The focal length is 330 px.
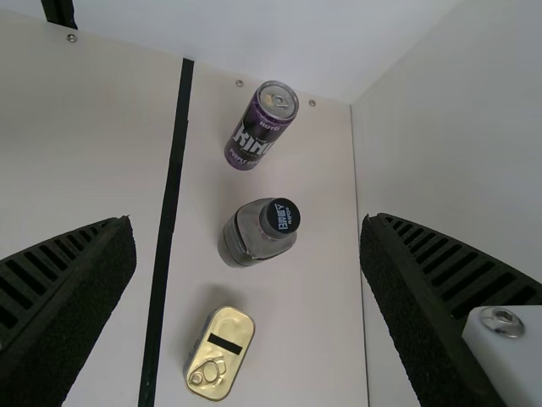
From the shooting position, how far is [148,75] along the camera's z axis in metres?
0.512

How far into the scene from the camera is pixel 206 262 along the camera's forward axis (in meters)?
0.459

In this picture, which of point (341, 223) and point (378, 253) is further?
point (341, 223)

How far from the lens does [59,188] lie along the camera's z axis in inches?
16.46

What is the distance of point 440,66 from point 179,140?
38.5 centimetres

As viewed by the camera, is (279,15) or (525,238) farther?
(279,15)

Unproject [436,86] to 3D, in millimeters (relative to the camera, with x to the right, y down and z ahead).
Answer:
(228, -160, 455)

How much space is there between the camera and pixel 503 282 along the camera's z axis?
0.230 feet

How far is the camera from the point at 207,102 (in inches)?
21.13

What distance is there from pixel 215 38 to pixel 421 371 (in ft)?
1.769

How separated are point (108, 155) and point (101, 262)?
0.410 meters

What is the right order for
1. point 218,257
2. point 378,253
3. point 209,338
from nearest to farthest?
point 378,253
point 209,338
point 218,257

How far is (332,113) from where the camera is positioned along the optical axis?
2.074 feet

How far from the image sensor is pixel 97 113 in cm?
46.6

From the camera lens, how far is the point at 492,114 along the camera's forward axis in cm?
37.1

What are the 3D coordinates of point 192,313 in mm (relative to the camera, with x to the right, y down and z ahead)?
(-103, 144, 433)

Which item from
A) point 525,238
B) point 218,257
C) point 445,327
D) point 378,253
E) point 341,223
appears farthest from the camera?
point 341,223

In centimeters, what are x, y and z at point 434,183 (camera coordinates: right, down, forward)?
(21.4, -2.5, 43.7)

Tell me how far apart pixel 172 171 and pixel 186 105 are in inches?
4.56

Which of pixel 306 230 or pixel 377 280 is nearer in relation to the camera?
pixel 377 280

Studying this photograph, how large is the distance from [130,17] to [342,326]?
0.551 meters

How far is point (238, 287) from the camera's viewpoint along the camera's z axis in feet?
1.527

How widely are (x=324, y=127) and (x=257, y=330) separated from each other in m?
0.370
